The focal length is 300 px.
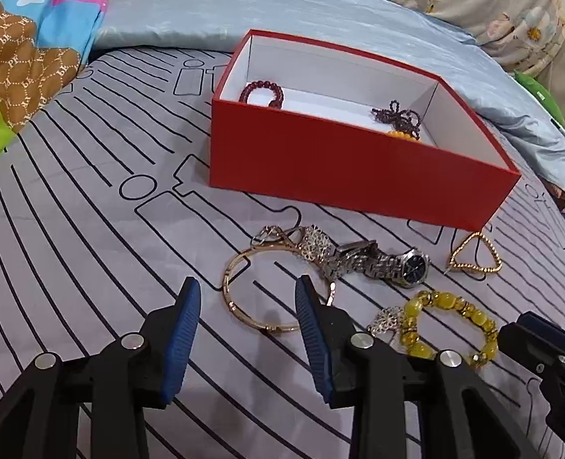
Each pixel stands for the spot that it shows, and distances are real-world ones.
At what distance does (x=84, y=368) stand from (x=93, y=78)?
0.347 meters

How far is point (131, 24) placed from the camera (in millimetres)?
318

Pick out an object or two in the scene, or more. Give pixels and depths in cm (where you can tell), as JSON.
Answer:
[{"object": "red box", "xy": [345, 165], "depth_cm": 17.9}, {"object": "silver watch", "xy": [384, 264], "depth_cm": 17.8}, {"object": "dark red bead bracelet", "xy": [262, 92]}, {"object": "gold bangle", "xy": [246, 308]}, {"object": "gold bead chain", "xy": [474, 259]}, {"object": "yellow bead bracelet", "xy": [443, 323]}]

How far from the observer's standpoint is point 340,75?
0.300m

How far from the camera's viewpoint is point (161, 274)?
0.502ft

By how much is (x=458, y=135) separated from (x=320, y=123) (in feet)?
0.628

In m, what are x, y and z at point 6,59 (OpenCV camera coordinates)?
(-0.336, -0.206, 0.209)

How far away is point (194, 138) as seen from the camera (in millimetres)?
230

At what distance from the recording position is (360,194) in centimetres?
19.7

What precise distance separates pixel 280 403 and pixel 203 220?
0.114 meters

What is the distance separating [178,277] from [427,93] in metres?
0.331

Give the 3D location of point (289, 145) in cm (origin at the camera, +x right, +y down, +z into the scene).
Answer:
(0.4, -4.8, 17.0)

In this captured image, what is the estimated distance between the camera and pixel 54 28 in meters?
0.267

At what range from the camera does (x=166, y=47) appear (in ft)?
1.149

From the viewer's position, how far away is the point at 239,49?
22.7cm

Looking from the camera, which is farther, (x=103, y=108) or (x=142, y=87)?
(x=142, y=87)

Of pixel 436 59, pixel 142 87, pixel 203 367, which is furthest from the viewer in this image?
pixel 436 59

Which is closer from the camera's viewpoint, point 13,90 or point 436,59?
point 13,90
